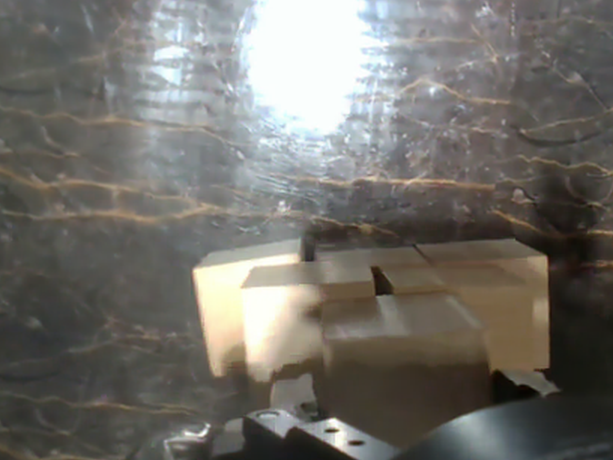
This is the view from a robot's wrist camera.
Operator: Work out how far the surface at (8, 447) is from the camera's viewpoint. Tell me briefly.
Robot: The surface at (8, 447) has a depth from the camera of 36.2cm.
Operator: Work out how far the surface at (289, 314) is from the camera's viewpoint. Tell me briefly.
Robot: The surface at (289, 314) has a depth from the camera of 25.0cm.
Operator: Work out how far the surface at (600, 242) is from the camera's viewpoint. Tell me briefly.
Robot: The surface at (600, 242) has a depth from the camera of 34.3cm.
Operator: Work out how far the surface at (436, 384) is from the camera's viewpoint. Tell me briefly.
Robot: The surface at (436, 384) has a depth from the camera of 18.4cm.
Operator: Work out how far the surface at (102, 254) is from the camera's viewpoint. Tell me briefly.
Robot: The surface at (102, 254) has a depth from the camera of 34.5cm.
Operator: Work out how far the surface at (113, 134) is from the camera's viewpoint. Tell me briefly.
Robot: The surface at (113, 134) has a depth from the camera of 33.6cm.
